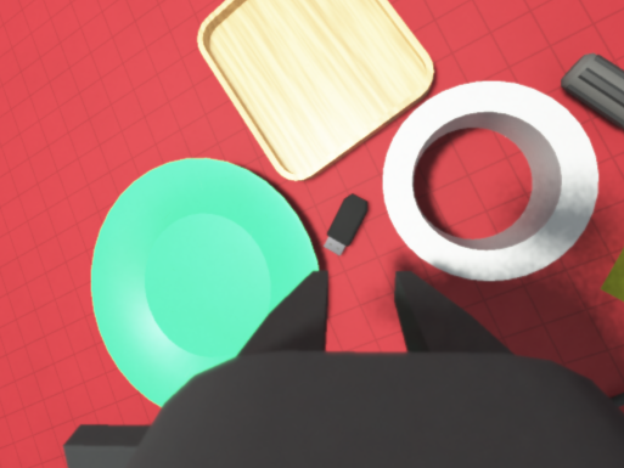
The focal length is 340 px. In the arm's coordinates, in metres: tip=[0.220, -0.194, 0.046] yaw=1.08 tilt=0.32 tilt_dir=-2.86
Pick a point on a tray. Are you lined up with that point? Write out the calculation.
Tray: pixel (314, 55)
Spot straight below the gripper: (384, 247)
Gap right in the picture ≈ -0.054 m
Gap up in the picture ≈ 0.143 m
Picture right, in the arm's axes = (cos(yaw), sin(yaw)) = (cos(1.08), sin(1.08)) = (0.471, 0.882)
Picture up, in the arm's axes = (-sin(yaw), cos(yaw)) = (-0.882, 0.471)
Move = gap right × picture right + gap up × picture up = -0.054 × (0.471, 0.882) + 0.143 × (-0.882, 0.471) = (-0.152, 0.020) m
New position = tip + move = (0.220, -0.194) + (-0.152, 0.020) = (0.068, -0.174) m
Distance to move = √((-0.152)² + 0.020²) = 0.153 m
Lined up (within 0.02 m)? 0.153 ≥ 0.02, so no
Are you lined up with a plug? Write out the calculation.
Plug: pixel (346, 224)
Spot straight below the gripper: (384, 247)
Gap right in the picture ≈ -0.027 m
Gap up in the picture ≈ 0.017 m
Picture right, in the arm's axes = (cos(yaw), sin(yaw)) = (cos(1.08), sin(1.08)) = (0.471, 0.882)
Picture up, in the arm's axes = (-sin(yaw), cos(yaw)) = (-0.882, 0.471)
Move = gap right × picture right + gap up × picture up = -0.027 × (0.471, 0.882) + 0.017 × (-0.882, 0.471) = (-0.028, -0.016) m
New position = tip + move = (0.220, -0.194) + (-0.028, -0.016) = (0.192, -0.210) m
Distance to move = √((-0.028)² + (-0.016)²) = 0.032 m
Lined up (within 0.02 m)? 0.032 ≥ 0.02, so no
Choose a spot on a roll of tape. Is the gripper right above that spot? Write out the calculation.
Roll of tape: pixel (547, 161)
Spot straight below the gripper: (384, 247)
Gap right in the picture ≈ 0.093 m
Gap up in the picture ≈ 0.058 m
Picture right, in the arm's axes = (cos(yaw), sin(yaw)) = (cos(1.08), sin(1.08)) = (0.471, 0.882)
Picture up, in the arm's axes = (-sin(yaw), cos(yaw)) = (-0.882, 0.471)
Move = gap right × picture right + gap up × picture up = 0.093 × (0.471, 0.882) + 0.058 × (-0.882, 0.471) = (-0.007, 0.109) m
New position = tip + move = (0.220, -0.194) + (-0.007, 0.109) = (0.213, -0.085) m
Distance to move = √((-0.007)² + 0.109²) = 0.109 m
Lined up (within 0.02 m)? 0.109 ≥ 0.02, so no
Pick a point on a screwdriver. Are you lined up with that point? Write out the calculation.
Screwdriver: pixel (618, 96)
Spot straight below the gripper: (384, 247)
Gap right in the picture ≈ 0.131 m
Gap up in the picture ≈ 0.094 m
Picture right, in the arm's axes = (cos(yaw), sin(yaw)) = (cos(1.08), sin(1.08)) = (0.471, 0.882)
Picture up, in the arm's axes = (-sin(yaw), cos(yaw)) = (-0.882, 0.471)
Move = gap right × picture right + gap up × picture up = 0.131 × (0.471, 0.882) + 0.094 × (-0.882, 0.471) = (-0.021, 0.160) m
New position = tip + move = (0.220, -0.194) + (-0.021, 0.160) = (0.199, -0.034) m
Distance to move = √((-0.021)² + 0.160²) = 0.161 m
Lined up (within 0.02 m)? 0.161 ≥ 0.02, so no
